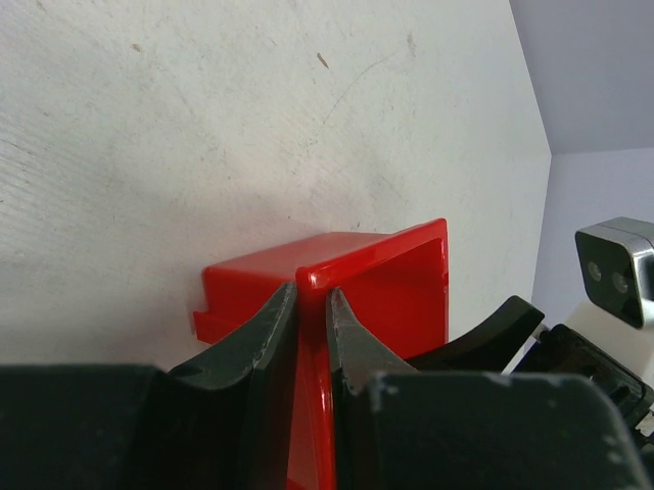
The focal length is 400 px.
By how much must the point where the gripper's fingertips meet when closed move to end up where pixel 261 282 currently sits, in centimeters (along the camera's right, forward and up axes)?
(-2.1, 1.7, 0.4)

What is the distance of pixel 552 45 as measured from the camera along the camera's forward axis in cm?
62.4

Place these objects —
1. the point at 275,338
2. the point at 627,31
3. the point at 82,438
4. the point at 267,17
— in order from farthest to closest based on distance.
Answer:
the point at 627,31, the point at 267,17, the point at 275,338, the point at 82,438

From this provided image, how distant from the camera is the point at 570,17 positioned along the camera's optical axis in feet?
1.875

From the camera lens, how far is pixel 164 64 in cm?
17.2

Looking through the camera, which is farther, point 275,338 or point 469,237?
point 469,237

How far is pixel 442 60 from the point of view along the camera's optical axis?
0.397m

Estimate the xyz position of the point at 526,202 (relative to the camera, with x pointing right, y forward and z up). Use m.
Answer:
(0.358, 0.709, 0.083)

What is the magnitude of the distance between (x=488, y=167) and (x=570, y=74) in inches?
11.97

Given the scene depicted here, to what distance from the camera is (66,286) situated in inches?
5.81

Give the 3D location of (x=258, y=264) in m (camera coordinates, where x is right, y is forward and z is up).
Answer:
(-0.031, 0.188, -0.007)

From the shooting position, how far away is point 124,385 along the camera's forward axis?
33 millimetres

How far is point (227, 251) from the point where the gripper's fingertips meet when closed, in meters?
0.073

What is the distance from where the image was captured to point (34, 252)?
0.456 ft

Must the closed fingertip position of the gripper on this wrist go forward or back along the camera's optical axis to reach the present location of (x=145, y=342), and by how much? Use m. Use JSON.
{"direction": "forward", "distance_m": 0.024}

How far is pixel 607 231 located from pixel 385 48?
211 millimetres

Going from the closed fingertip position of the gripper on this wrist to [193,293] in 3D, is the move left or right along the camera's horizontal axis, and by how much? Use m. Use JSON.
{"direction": "left", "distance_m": 0.057}

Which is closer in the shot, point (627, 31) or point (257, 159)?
point (257, 159)

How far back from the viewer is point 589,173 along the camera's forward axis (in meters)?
0.837

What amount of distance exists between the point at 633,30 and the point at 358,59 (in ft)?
1.722

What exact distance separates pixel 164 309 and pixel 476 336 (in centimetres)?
16.0

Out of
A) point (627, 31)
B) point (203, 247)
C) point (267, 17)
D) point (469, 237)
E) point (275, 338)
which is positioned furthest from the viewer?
point (627, 31)

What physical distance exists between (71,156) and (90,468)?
5.84 inches

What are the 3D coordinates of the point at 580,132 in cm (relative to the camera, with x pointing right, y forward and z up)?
(51.3, 79.6, 23.5)

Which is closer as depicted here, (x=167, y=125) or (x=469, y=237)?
(x=167, y=125)

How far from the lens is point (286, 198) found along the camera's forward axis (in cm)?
23.6

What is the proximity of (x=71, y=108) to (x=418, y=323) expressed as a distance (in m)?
0.205
